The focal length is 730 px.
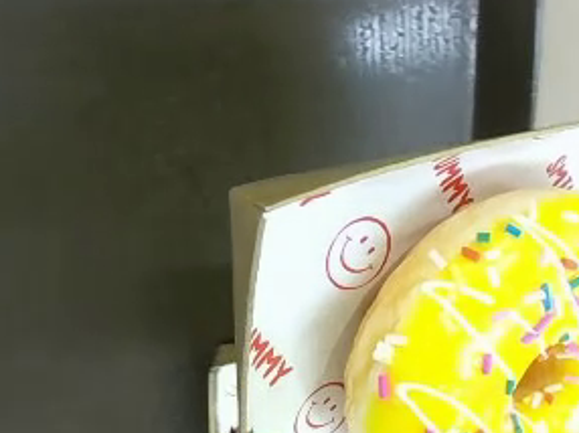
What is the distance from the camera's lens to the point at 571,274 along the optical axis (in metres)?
0.15

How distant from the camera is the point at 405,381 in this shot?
14.4 cm

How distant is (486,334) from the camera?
0.14 metres

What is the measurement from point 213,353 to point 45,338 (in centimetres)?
8.0

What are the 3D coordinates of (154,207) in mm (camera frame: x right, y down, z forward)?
(-58, -4, 315)

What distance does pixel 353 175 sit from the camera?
5.64 inches

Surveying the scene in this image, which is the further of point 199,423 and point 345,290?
point 199,423

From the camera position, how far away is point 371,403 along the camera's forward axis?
0.15 metres

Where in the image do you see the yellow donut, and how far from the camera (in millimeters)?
(456, 405), 145 millimeters

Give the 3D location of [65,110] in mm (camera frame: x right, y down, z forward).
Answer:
(-92, -44, 291)

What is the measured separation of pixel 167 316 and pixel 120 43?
0.13 meters

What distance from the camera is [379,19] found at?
0.31 meters

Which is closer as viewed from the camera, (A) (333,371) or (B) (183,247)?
(A) (333,371)

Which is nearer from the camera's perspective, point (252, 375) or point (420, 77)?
point (252, 375)

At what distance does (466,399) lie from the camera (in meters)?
0.14

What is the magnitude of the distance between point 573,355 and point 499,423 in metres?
0.02

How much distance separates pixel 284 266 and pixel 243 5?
0.592 ft

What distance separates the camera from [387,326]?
0.15 m

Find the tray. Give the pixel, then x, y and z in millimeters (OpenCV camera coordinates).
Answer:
[73,140], at (-90, -32, 296)
